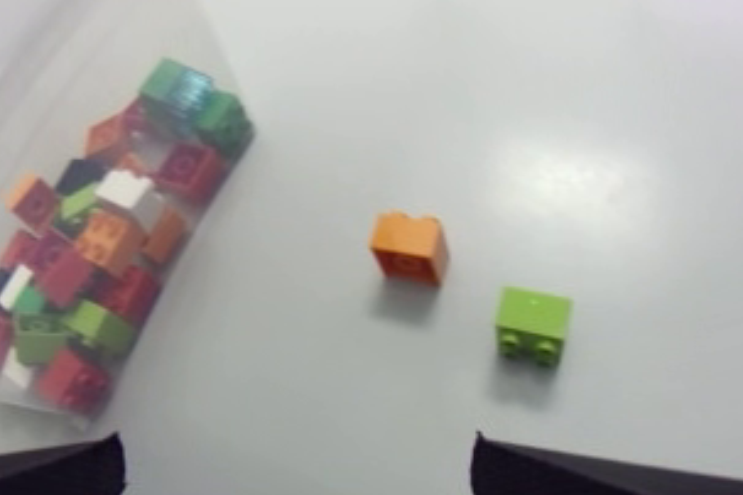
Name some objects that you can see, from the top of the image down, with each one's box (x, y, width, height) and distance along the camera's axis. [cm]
- teal toy brick: [140, 59, 73, 78]; 28.5 cm
- teal toy brick: [194, 91, 59, 71]; 33.2 cm
- orange toy brick: [83, 115, 47, 49]; 25.7 cm
- red toy brick: [154, 142, 72, 64]; 32.0 cm
- white toy brick: [96, 169, 68, 61]; 28.9 cm
- red toy brick: [5, 174, 56, 59]; 22.9 cm
- lime green toy brick: [54, 184, 44, 54]; 25.4 cm
- orange toy brick: [74, 208, 71, 69]; 28.5 cm
- orange toy brick: [142, 208, 47, 59]; 32.4 cm
- orange toy brick: [370, 211, 79, 76]; 25.3 cm
- red toy brick: [96, 265, 66, 63]; 31.6 cm
- teal toy brick: [495, 287, 76, 78]; 21.9 cm
- teal toy brick: [64, 299, 73, 56]; 29.7 cm
- teal toy brick: [12, 314, 57, 51]; 26.1 cm
- red toy brick: [34, 348, 76, 66]; 29.3 cm

